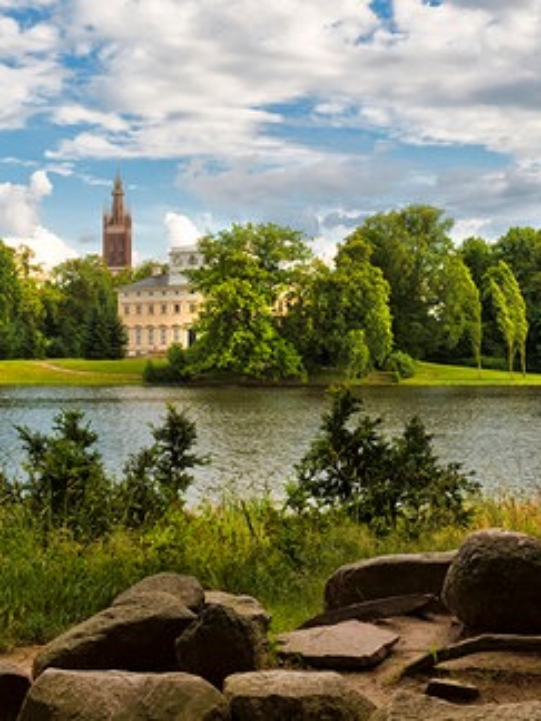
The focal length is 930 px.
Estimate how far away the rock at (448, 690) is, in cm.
462.1
